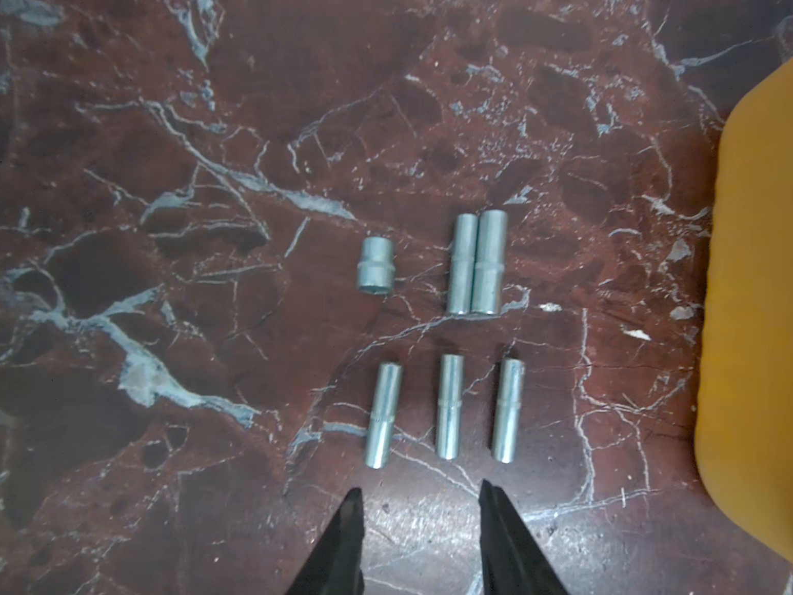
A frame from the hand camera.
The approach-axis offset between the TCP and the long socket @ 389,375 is 7.0 cm.
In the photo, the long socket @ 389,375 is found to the left of the gripper.
